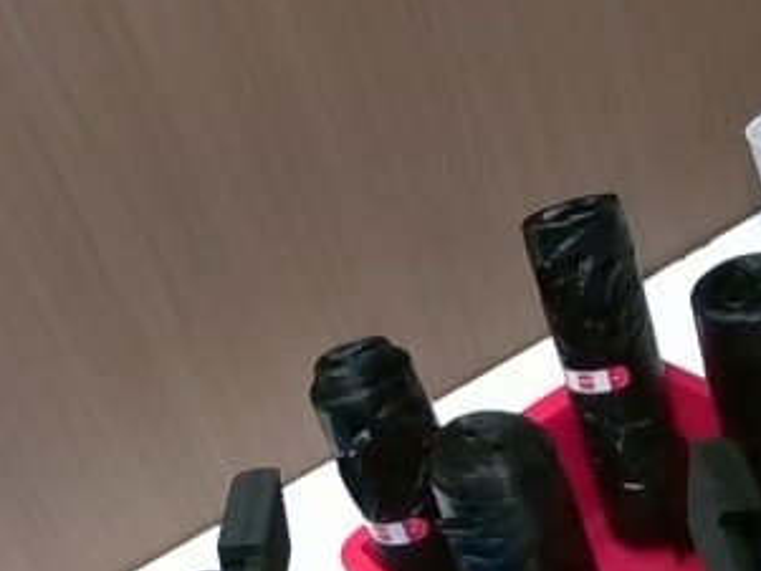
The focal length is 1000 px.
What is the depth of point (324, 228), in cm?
57.9
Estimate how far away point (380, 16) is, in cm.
57.3
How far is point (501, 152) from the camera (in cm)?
62.4
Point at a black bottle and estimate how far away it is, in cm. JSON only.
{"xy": [580, 243], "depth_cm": 42.6}
